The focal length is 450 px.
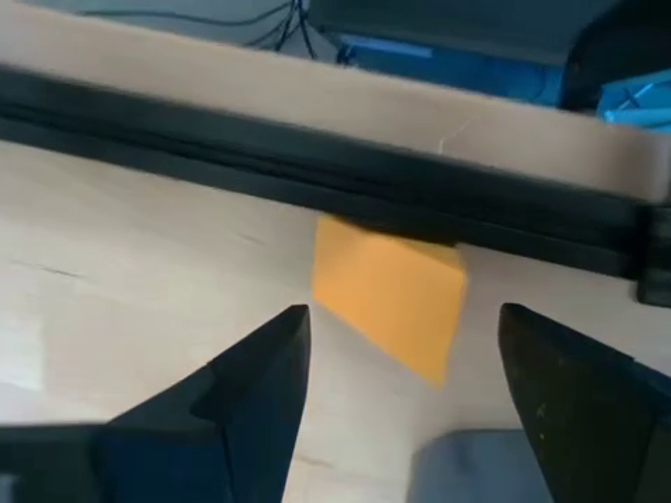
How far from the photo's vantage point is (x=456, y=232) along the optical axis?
11.6 centimetres

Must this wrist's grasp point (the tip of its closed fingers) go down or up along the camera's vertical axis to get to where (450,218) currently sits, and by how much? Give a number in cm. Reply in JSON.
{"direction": "up", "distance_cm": 2.7}

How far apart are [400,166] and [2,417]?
194mm

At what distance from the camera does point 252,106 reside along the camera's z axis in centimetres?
12.3

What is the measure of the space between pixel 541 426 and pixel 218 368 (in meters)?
0.06

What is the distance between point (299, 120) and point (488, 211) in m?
0.06

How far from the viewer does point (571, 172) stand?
112 mm

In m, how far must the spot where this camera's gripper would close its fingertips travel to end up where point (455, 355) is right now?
0.05

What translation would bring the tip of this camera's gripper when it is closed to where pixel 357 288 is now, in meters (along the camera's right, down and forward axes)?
(-0.012, -0.008, 0.017)

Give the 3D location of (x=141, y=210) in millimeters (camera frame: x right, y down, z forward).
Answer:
(-65, -14, 157)

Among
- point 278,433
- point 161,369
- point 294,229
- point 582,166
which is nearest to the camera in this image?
point 278,433

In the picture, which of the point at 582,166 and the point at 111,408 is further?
the point at 111,408

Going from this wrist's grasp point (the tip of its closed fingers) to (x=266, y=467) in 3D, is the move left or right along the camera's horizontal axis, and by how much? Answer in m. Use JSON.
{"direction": "left", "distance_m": 0.029}

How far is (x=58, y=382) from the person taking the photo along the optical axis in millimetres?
184

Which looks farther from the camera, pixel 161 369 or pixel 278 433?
pixel 161 369

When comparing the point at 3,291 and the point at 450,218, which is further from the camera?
the point at 3,291

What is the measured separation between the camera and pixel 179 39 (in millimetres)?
127

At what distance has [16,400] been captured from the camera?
191 mm

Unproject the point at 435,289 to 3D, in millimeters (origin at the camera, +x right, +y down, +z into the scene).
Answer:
(24, 9, 108)

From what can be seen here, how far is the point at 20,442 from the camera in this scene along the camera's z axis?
35 millimetres

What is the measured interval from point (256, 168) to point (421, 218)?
0.157 feet

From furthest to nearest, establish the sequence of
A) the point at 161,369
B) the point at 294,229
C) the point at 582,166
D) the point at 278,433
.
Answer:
the point at 161,369
the point at 294,229
the point at 582,166
the point at 278,433

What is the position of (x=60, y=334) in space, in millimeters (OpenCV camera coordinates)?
(-103, 31, 178)

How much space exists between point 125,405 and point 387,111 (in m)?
0.15

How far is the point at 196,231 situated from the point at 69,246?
4.9 centimetres

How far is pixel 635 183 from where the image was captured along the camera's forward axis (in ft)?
0.36

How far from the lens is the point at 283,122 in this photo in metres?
0.12
